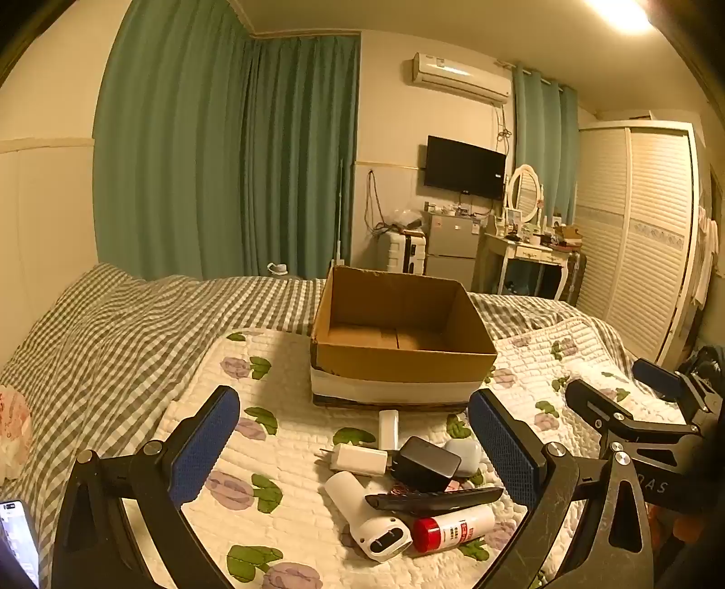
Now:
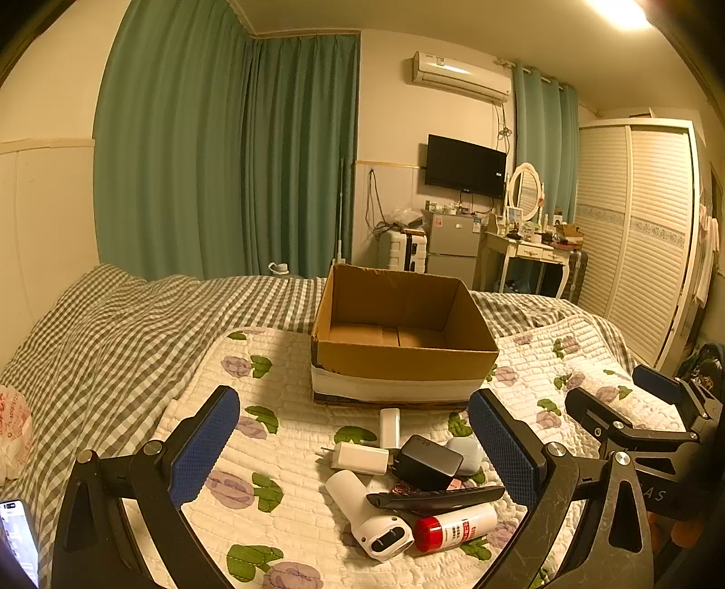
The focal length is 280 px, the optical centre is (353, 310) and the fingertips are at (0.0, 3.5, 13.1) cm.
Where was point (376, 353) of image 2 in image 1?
[375, 355]
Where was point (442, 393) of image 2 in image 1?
[441, 394]
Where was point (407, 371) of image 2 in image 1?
[406, 373]
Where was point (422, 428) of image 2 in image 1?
[421, 429]
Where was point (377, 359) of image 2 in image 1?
[376, 361]
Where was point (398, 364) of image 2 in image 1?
[397, 366]
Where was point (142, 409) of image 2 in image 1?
[141, 410]
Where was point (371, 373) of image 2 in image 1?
[370, 374]
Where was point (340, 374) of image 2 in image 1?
[339, 376]
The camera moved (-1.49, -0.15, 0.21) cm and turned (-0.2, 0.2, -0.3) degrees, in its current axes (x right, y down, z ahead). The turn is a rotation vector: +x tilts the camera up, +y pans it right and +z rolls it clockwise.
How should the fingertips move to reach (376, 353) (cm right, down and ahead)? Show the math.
In image 1: (375, 355)
Lens distortion: small
Without the rotation = (375, 355) rotated by (0.2, -0.2, 0.3) degrees = (374, 354)
Disparity in x = 374 − 376 = -2 px, too small to triangulate
Depth by eye ≈ 29.0 cm
Right of the camera = (x − centre x) × depth ÷ focal length = (376 − 353) × 29.0 ÷ 280 = 2.4 cm
Down from the camera = (y − centre y) × depth ÷ focal length = (353 − 310) × 29.0 ÷ 280 = 4.5 cm
Offset = (right, down, depth) − fingertips = (2.4, 4.5, 29.0) − (0.0, 3.5, 13.1) = (2.4, 1.0, 15.9) cm
If I closed now, would that point be between the fingertips? no
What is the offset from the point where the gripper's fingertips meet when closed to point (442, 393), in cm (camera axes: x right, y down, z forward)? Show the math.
In image 1: (441, 394)
Lens distortion: too large to triangulate
Depth by eye ≈ 32.4 cm
Right of the camera ≈ 11.1 cm
Down from the camera ≈ 10.3 cm
Offset = (right, down, depth) − fingertips = (11.1, 10.3, 32.4) − (0.0, 3.5, 13.1) = (11.1, 6.8, 19.3) cm
If I closed now, would that point be between the fingertips? no
